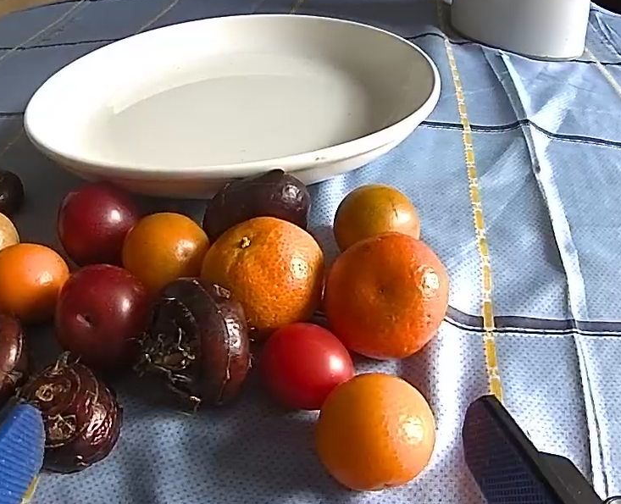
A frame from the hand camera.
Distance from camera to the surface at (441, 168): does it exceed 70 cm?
no
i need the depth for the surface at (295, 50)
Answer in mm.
The camera is 393 mm from the surface at (295, 50).
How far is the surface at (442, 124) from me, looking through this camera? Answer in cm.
The surface at (442, 124) sits about 32.7 cm away.
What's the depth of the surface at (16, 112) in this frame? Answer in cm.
The camera is 37.2 cm from the surface at (16, 112).
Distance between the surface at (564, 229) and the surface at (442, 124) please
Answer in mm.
117 mm
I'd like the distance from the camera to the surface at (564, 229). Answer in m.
It's about 0.246 m away.
